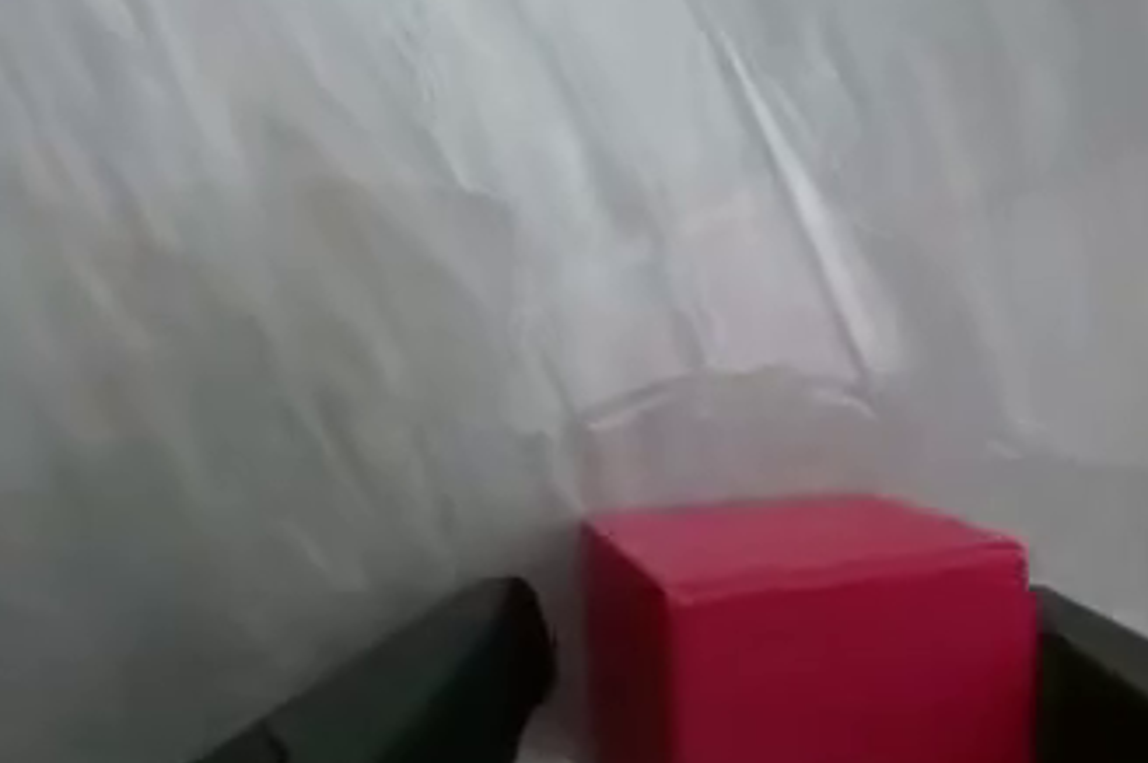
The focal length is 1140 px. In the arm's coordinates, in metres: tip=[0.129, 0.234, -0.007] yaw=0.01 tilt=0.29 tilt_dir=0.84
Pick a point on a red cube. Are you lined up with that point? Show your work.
Red cube: pixel (803, 722)
Going straight down, the gripper lands at: (773, 634)
Gap right in the image ≈ -0.005 m, after correcting for the viewing angle (in raw pixels, the point is right of the landing spot)
Gap up in the image ≈ 0.001 m
Image right, in the arm's axes = (cos(yaw), sin(yaw)) = (cos(0.01), sin(0.01)) = (1.000, 0.010)
Image up, in the arm's axes = (-sin(yaw), cos(yaw)) = (-0.010, 1.000)
Move = gap right · image right + gap up · image up = -0.005 · (1.000, 0.010) + 0.001 · (-0.010, 1.000) = (-0.005, 0.001) m
New position = tip + move = (0.129, 0.234) + (-0.005, 0.001) = (0.124, 0.235) m
Distance to move = √((-0.005)² + 0.001²) = 0.005 m
Lined up (within 0.02 m)? 0.005 < 0.02, so yes
